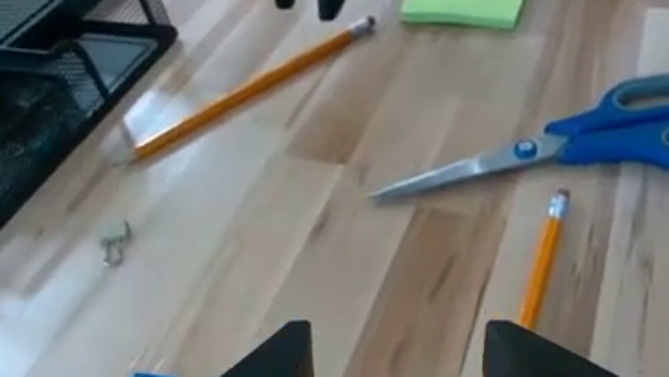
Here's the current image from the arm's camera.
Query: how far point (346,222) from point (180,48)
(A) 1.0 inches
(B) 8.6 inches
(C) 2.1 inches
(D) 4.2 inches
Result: (B)
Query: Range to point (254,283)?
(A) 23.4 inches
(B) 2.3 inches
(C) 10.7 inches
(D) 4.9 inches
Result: (C)
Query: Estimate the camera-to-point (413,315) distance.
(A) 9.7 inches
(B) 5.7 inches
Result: (A)
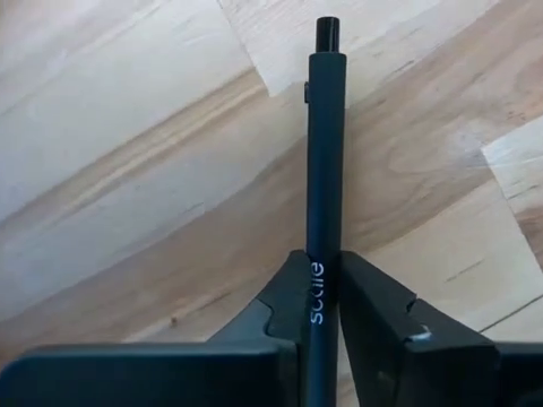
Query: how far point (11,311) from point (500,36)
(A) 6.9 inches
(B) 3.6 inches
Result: (A)
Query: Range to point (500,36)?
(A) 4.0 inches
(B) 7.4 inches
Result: (A)
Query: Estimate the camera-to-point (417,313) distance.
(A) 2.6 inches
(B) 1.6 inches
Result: (A)
